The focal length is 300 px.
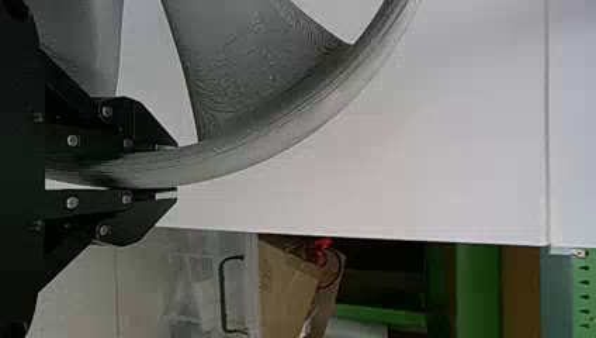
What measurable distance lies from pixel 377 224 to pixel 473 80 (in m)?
0.198

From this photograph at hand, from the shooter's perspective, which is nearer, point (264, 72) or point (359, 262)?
point (264, 72)

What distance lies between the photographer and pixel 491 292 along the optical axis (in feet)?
1.459

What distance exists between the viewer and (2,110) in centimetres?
6.7

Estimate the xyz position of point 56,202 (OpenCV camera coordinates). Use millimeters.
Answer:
(-68, 9, 85)

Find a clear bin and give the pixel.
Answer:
(211,280)

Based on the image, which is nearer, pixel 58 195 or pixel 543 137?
pixel 58 195

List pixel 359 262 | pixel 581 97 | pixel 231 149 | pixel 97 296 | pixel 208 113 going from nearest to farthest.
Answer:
1. pixel 231 149
2. pixel 208 113
3. pixel 581 97
4. pixel 97 296
5. pixel 359 262

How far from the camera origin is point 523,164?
32.6cm

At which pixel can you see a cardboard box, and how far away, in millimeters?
(288,289), 751 millimeters

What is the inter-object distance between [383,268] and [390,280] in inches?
2.27

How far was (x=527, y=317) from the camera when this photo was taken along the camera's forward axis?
0.359 m

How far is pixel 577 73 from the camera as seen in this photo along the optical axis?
1.017 ft

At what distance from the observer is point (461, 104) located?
1.128 ft

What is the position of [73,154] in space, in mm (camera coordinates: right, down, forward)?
(-74, -6, 99)

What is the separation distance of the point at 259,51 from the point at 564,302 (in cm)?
40.3

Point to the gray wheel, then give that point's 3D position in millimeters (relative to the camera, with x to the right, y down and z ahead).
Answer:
(281, 138), at (-7, -13, 122)

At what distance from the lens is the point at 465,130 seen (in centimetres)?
34.3

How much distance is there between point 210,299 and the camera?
82.7 cm

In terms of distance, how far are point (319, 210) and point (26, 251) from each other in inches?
13.47
